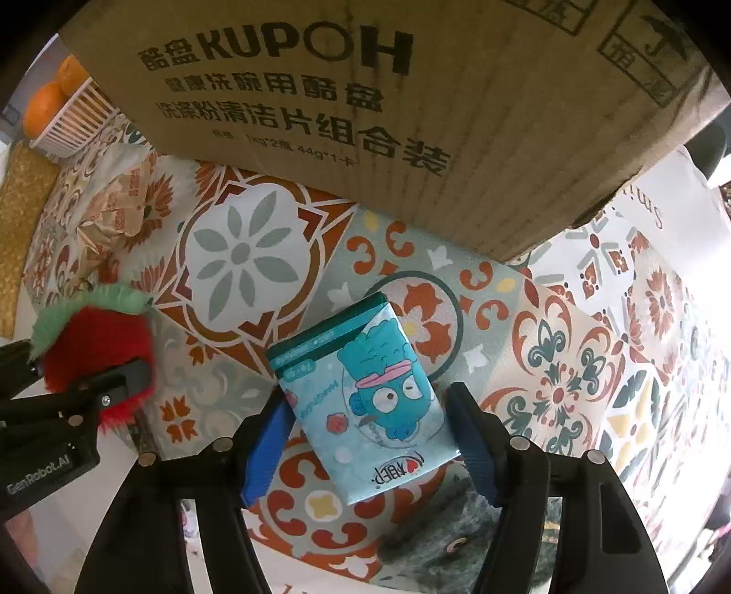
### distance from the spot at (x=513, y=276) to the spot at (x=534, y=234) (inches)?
about 1.9 in

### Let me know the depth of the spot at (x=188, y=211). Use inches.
about 5.3 in

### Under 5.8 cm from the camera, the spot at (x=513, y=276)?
no

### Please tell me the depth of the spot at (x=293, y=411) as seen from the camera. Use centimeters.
about 9.9 cm

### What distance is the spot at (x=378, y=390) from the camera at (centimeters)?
about 9.7 cm

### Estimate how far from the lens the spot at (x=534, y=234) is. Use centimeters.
about 8.4 cm

